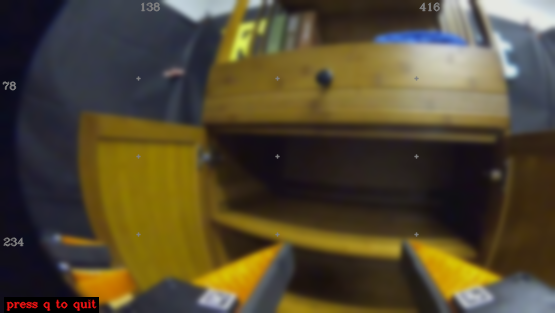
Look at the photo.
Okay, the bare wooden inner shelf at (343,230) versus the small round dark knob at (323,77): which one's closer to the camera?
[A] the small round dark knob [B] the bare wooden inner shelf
[A]
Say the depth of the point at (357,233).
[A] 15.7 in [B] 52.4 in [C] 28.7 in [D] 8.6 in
[A]
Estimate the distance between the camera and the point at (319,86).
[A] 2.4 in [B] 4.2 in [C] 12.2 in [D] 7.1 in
[C]
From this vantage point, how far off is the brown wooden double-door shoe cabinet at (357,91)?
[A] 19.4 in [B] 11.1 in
[B]
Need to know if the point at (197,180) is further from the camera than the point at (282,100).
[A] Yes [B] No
[A]
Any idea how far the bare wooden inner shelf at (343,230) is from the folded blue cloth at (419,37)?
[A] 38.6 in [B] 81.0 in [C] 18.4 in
[C]
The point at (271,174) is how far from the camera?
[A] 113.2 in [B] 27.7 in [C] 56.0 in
[B]
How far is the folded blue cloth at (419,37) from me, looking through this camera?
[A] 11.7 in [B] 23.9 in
[A]
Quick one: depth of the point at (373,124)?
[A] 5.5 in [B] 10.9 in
[B]
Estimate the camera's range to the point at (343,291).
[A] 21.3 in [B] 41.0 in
[A]
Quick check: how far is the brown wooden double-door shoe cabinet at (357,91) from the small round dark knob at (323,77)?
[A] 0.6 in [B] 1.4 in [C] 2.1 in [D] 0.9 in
[C]
